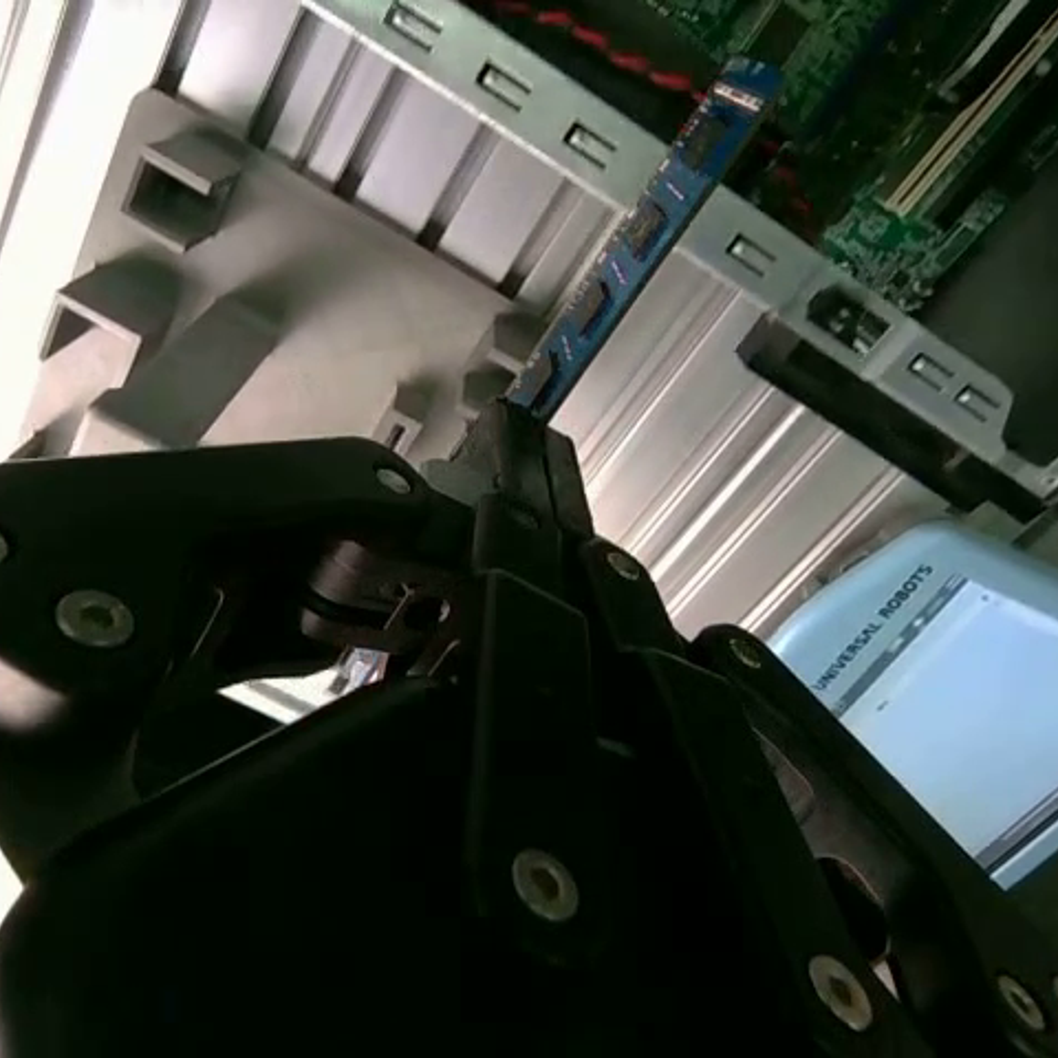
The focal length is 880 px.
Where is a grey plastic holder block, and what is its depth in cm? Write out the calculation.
Position in the image: (184, 181)
Edge pixels: (135, 170), (228, 202)
Apparent size = sqrt((228 - 135)^2 + (202 - 170)^2) = 98 px
Actual size ≈ 3.9 cm
Distance from the camera = focal length * actual size / apparent size = 880 * 3.9 / 98 = 35.0 cm
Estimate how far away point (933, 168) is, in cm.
31.7
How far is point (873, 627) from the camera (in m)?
0.399
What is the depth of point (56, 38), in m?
0.335
